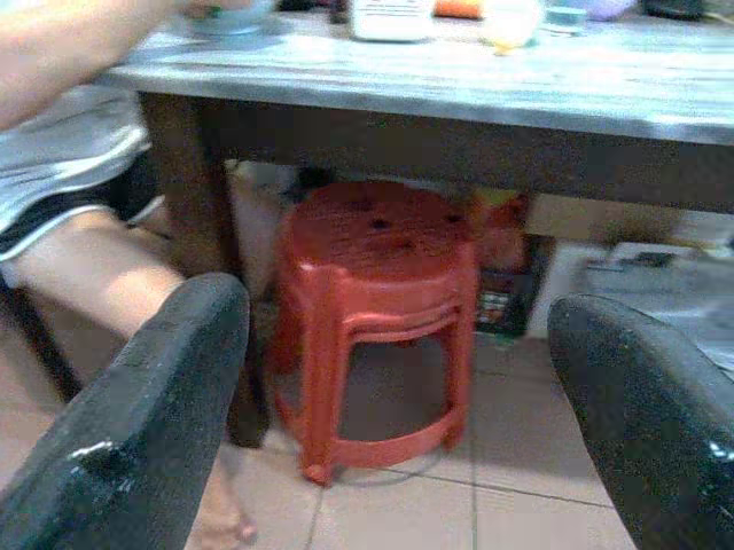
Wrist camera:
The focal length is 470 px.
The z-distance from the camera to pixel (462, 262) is 67 centimeters.
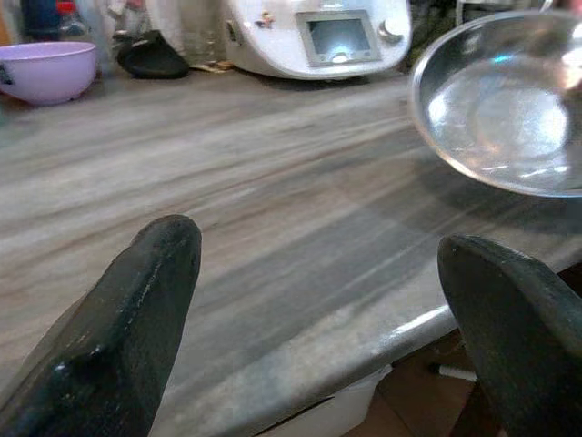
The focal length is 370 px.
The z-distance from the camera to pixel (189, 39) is 63 centimeters.
